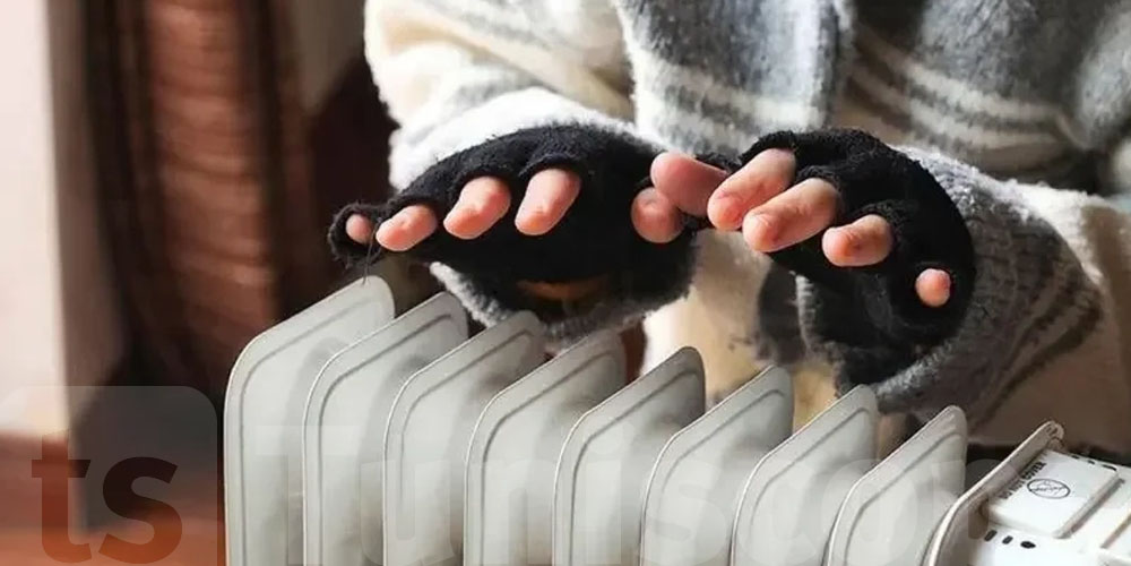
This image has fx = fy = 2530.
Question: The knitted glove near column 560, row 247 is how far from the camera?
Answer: 105.7 cm.

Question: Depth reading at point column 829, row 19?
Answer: 106.8 cm.

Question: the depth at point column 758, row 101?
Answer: 109.8 cm.

